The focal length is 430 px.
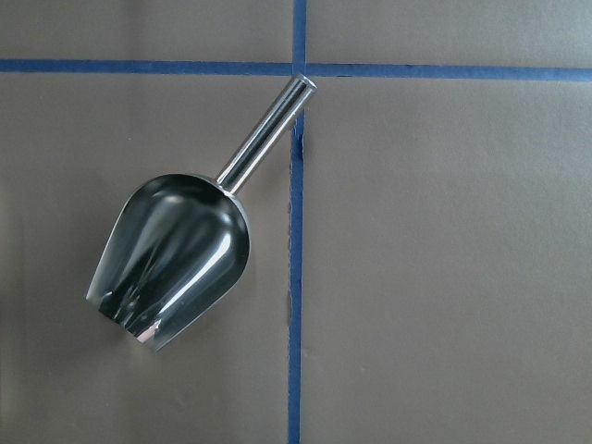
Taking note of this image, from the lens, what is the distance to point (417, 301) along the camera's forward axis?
1.155 feet

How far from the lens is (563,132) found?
13.61 inches

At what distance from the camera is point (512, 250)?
1.151 feet

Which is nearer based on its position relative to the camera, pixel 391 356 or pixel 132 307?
pixel 132 307

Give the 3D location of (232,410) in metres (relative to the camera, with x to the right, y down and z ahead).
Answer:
(-0.053, 0.157, 0.355)

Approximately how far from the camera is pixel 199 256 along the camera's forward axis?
31.4 centimetres

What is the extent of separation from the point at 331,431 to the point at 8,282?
0.29 metres

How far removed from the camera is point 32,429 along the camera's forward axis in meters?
0.35

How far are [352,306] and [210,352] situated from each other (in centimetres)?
12.3

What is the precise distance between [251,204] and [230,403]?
0.544 feet

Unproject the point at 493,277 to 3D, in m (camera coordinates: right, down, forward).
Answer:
(0.162, 0.046, 0.352)

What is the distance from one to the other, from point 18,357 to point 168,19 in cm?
29.9

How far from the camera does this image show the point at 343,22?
1.108 ft

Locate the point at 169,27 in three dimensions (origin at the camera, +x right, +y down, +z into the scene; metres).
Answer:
(-0.100, -0.152, 0.336)

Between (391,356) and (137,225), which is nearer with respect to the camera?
(137,225)

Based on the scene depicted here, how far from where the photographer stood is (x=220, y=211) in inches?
12.01

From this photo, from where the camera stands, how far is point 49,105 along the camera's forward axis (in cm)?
33.8

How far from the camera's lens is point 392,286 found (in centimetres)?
35.1

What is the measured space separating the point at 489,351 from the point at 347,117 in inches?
8.91

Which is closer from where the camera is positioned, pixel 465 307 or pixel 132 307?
pixel 132 307

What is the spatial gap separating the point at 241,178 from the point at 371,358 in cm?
18.4
